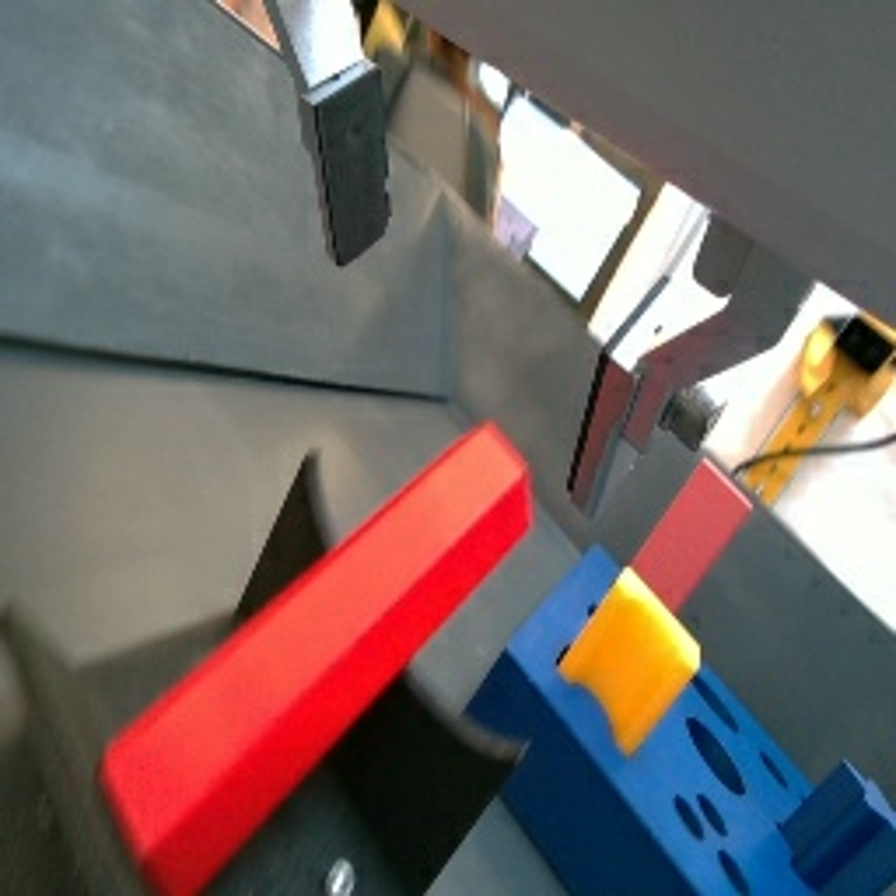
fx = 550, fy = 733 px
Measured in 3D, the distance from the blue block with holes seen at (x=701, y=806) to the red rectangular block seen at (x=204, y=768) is 27.2 centimeters.
